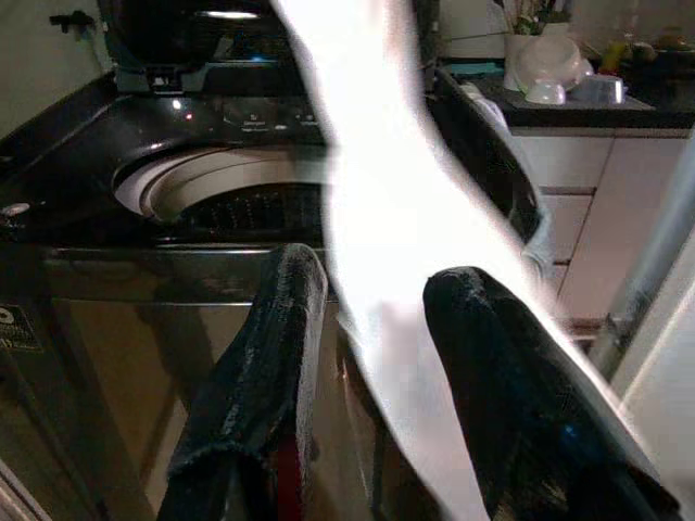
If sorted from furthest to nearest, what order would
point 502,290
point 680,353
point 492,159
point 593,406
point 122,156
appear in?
point 122,156
point 492,159
point 680,353
point 502,290
point 593,406

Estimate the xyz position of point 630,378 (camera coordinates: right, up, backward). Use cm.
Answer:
(19.1, -8.4, -29.3)

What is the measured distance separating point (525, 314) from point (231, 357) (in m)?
0.048

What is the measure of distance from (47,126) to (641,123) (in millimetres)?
1027

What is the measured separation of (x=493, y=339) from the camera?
0.071 meters

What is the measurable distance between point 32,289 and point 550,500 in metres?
0.460

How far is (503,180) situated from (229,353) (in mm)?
346

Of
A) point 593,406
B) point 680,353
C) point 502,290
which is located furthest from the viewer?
point 680,353

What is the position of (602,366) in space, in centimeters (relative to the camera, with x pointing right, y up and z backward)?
(18.3, -8.1, -31.3)

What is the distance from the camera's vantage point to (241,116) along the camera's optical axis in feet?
2.543

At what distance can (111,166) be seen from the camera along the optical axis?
644 millimetres

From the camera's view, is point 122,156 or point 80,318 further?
point 122,156

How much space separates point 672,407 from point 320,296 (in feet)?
0.944

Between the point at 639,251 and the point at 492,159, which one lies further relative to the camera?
the point at 492,159

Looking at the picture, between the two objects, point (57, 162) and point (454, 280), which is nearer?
point (454, 280)

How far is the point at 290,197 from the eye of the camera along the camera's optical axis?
0.828 meters

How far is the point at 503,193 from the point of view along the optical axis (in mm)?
363

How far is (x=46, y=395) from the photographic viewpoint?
1.591 ft

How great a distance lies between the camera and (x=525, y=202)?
0.347 m

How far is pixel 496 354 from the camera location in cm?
6.9

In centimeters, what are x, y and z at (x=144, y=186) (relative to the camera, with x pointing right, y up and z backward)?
(-30.7, 10.3, -68.2)

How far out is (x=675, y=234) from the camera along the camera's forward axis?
0.263 meters

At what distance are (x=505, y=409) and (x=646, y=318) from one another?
0.901 feet
